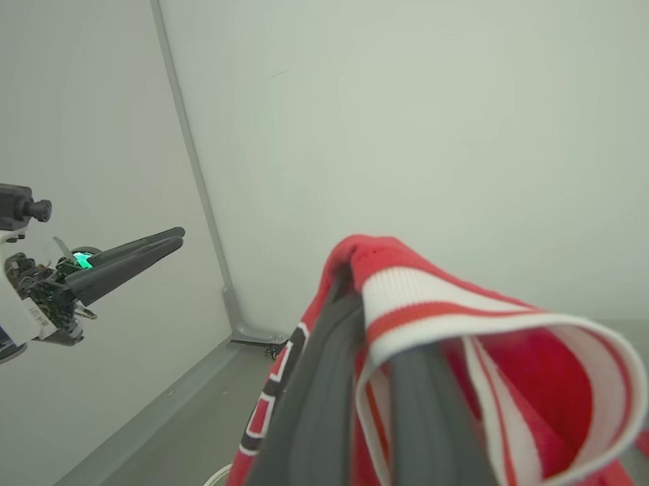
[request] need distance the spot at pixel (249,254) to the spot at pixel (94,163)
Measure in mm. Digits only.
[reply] 509
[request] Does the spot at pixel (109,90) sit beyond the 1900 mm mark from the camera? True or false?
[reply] False.
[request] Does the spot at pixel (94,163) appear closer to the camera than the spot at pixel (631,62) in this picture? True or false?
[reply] False.
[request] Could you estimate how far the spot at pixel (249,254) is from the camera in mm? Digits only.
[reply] 1150
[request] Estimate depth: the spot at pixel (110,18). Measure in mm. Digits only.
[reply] 869
